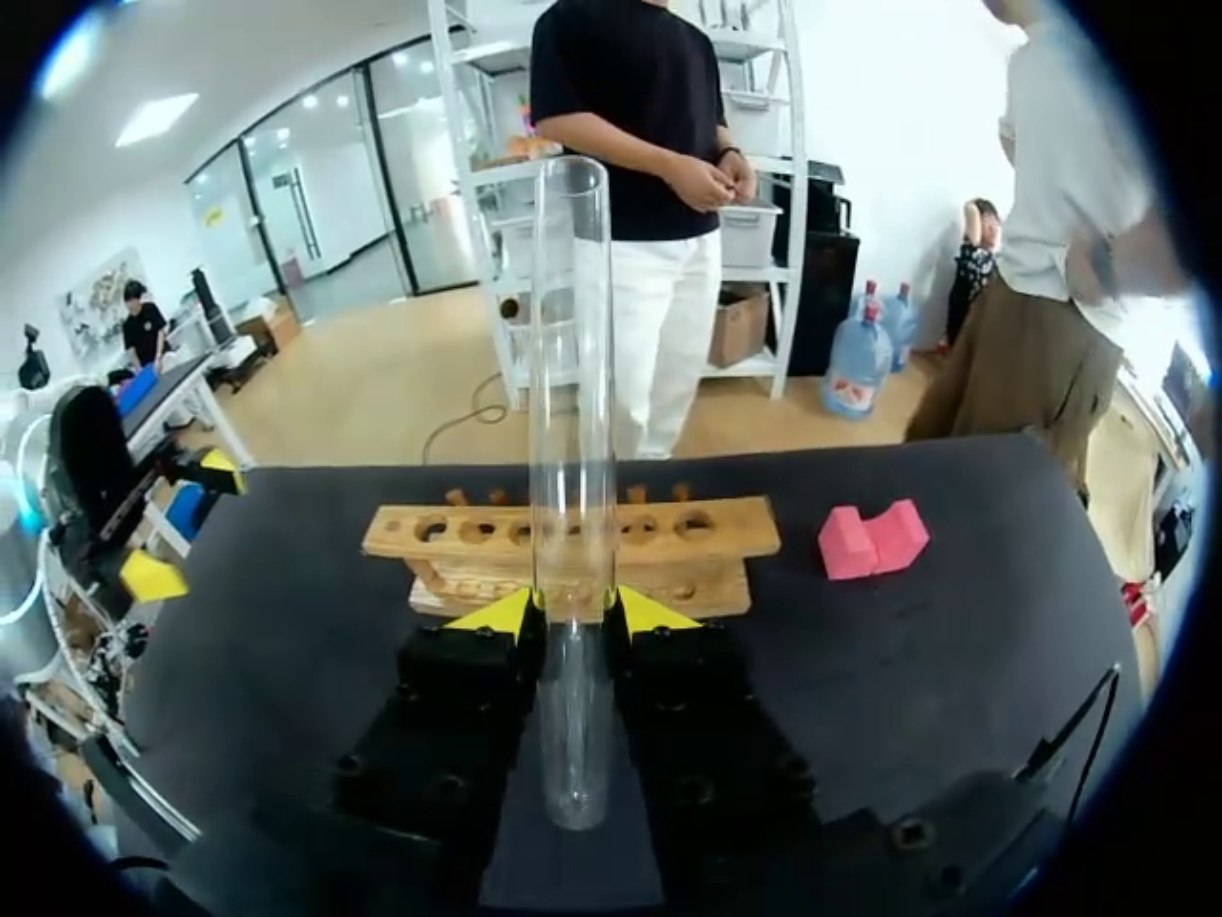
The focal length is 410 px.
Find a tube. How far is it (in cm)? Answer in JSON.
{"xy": [575, 533], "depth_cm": 9.3}
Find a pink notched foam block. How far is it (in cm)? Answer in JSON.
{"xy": [860, 549], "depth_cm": 22.8}
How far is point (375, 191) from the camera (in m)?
2.496
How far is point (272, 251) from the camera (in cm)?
273.0
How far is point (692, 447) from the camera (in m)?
1.461
